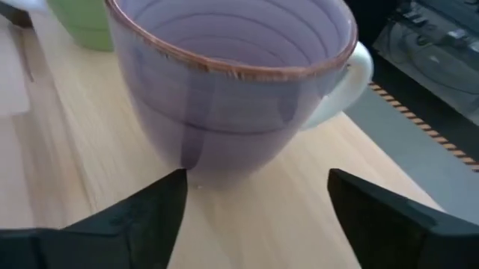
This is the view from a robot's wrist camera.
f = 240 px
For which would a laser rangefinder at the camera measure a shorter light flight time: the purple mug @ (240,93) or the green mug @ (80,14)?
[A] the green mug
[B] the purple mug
B

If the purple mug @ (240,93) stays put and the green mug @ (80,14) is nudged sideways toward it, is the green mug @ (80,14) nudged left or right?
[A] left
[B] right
B

